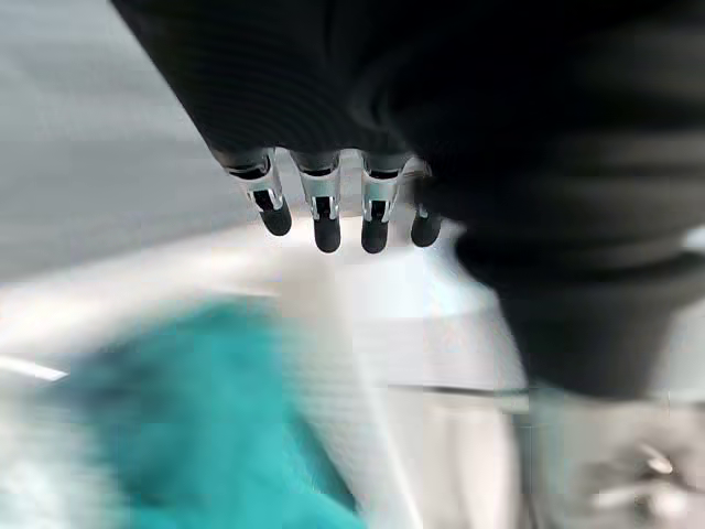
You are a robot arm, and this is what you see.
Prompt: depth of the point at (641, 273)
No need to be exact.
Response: Somewhere near 6 cm.

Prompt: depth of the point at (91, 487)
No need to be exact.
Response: Somewhere near 17 cm.

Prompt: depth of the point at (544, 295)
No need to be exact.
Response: Somewhere near 7 cm.

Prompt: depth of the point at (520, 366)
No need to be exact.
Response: Somewhere near 9 cm.

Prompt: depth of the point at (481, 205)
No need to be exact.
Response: Somewhere near 6 cm.

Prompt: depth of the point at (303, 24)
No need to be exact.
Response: Somewhere near 5 cm.

